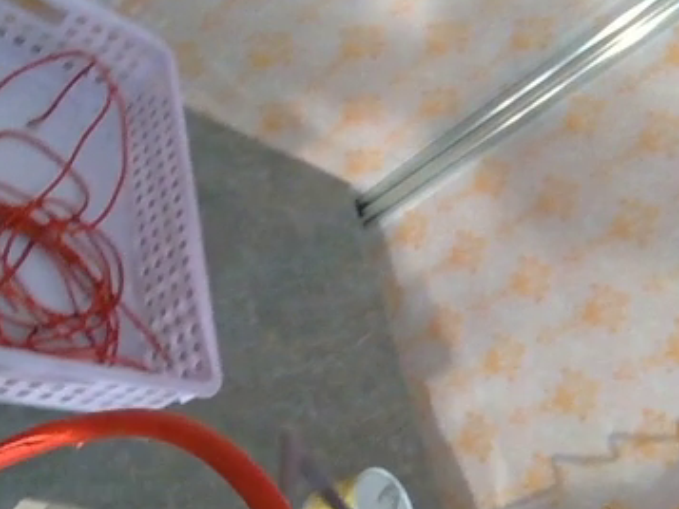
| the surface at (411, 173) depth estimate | 37.9 inches. |
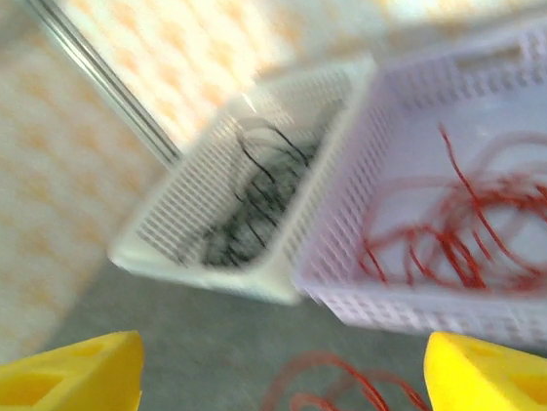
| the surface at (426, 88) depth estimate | 18.9 inches. |
